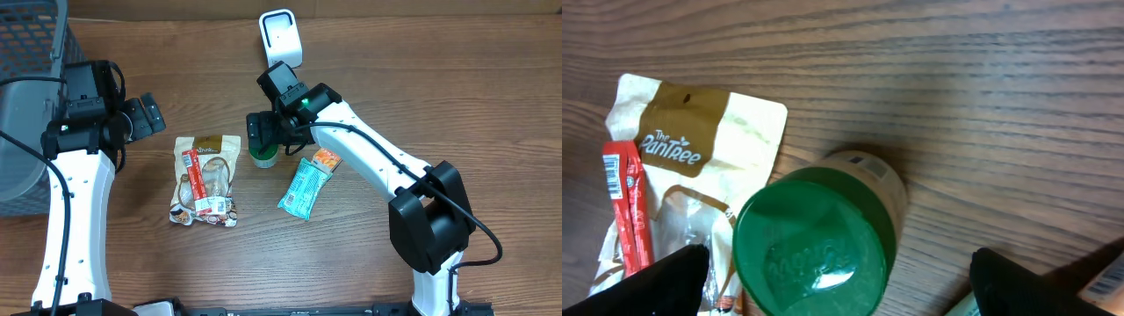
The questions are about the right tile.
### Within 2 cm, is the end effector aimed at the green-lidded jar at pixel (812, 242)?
Yes

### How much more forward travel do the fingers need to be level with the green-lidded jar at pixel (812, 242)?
0.9 cm

